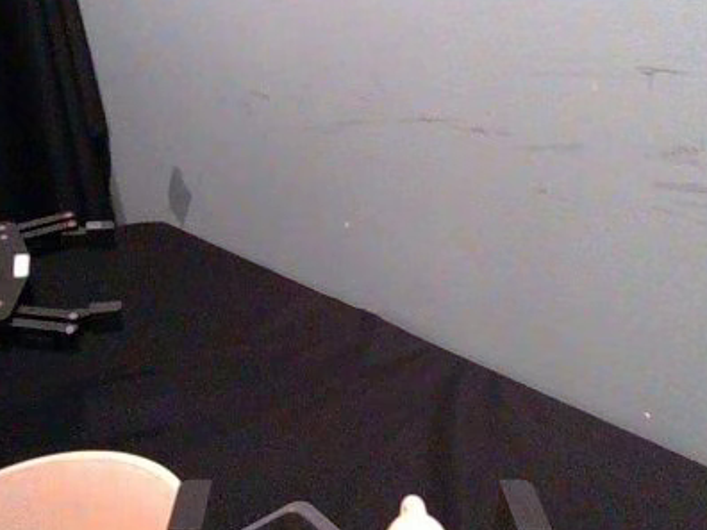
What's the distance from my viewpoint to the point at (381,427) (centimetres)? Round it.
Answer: 47 centimetres.
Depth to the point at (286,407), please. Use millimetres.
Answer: 494 millimetres.
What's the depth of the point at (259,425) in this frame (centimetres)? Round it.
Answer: 48 centimetres.
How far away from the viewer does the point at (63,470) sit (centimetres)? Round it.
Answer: 33 centimetres.
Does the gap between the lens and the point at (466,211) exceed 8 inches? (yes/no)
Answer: Yes.
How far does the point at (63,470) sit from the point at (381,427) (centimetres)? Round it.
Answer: 21 centimetres.
